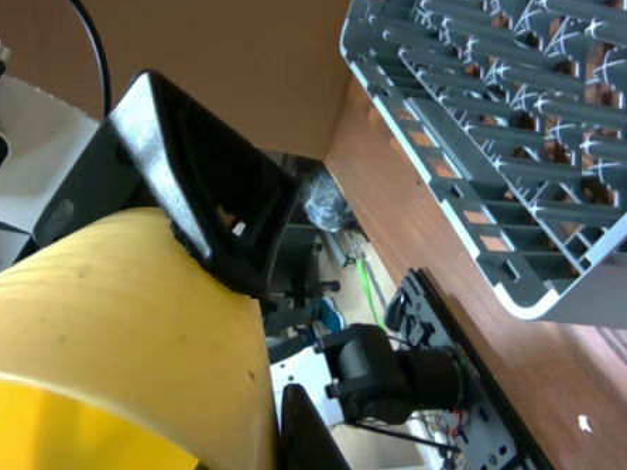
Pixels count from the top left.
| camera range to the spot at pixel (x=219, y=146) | 14.8 cm. |
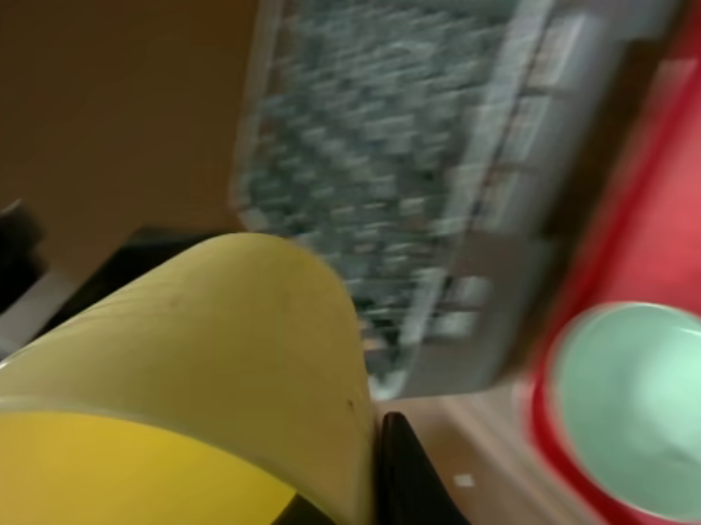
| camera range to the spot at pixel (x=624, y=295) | 31.0 cm. |
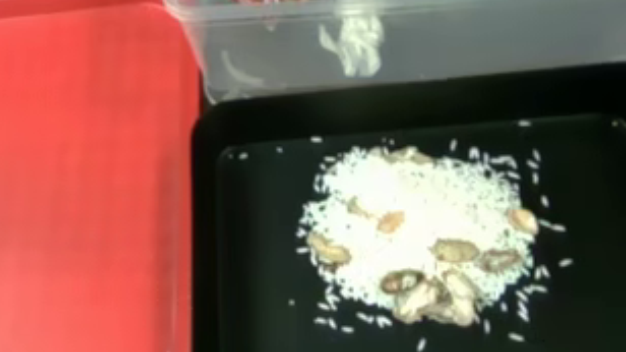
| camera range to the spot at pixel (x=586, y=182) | 41.5 cm. |
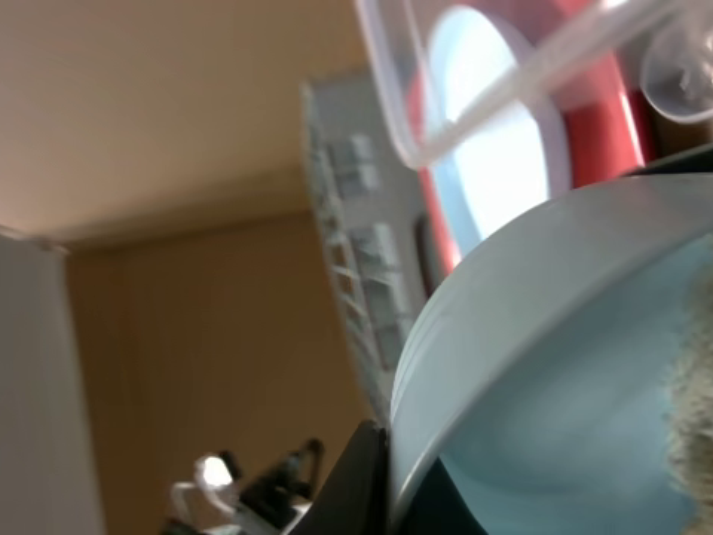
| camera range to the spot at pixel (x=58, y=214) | 100.7 cm. |
